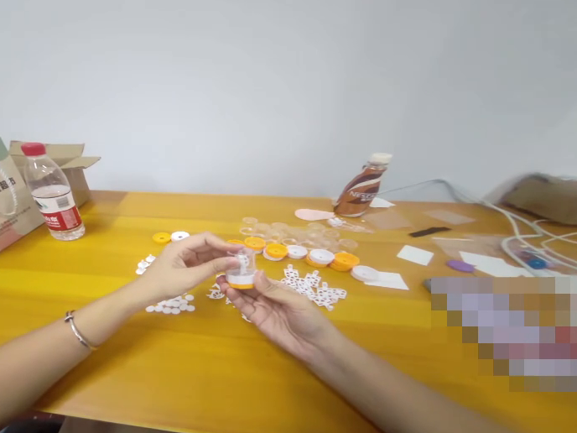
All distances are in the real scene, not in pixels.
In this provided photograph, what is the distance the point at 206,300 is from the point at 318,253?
215 mm

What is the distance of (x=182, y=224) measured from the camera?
52.1cm

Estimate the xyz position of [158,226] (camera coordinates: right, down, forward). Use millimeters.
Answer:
(-249, 23, 493)

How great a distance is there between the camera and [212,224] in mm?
540

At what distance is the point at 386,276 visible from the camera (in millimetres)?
487

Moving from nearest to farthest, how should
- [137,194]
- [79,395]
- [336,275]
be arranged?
1. [79,395]
2. [336,275]
3. [137,194]

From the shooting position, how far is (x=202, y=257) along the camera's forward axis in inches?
11.15

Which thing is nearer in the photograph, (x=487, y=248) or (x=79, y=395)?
(x=79, y=395)

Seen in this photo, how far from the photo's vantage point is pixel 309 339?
25.8 cm

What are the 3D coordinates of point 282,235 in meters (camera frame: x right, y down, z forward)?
(-0.011, 0.045, 0.515)

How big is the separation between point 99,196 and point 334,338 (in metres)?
0.636

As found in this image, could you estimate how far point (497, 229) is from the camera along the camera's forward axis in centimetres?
74.3

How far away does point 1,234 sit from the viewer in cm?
30.8

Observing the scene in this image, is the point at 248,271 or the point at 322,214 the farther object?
the point at 322,214

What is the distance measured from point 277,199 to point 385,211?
0.232 m

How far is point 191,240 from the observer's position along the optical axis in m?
0.247

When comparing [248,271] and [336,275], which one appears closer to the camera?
[248,271]

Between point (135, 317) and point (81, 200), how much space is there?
0.444m

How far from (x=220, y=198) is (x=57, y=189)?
1.266ft

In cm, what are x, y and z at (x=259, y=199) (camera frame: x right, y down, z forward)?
(-6.9, -5.9, 69.8)

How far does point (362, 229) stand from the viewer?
0.625 metres

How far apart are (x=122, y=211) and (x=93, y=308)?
407mm

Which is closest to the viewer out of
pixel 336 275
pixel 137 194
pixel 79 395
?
pixel 79 395
